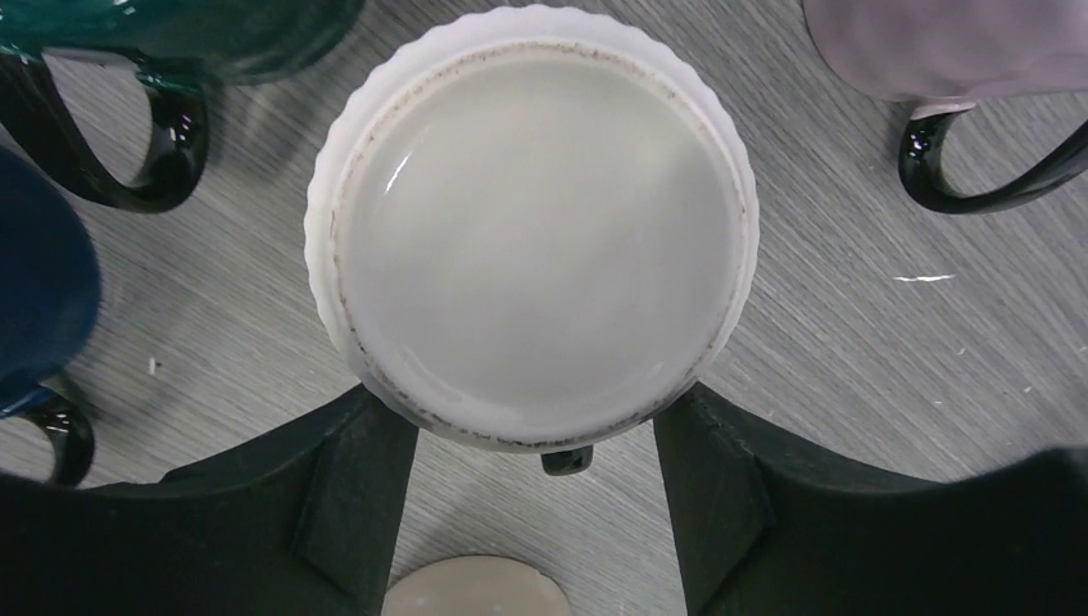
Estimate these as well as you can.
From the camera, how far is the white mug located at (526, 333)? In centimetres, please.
Close to 10.1 cm.
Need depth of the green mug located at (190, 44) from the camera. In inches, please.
Close to 4.3 in.
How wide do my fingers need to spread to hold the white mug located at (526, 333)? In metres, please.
Around 0.078 m, I'd say.
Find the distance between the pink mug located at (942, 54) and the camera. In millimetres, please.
The camera is 142 mm from the pink mug located at (942, 54).
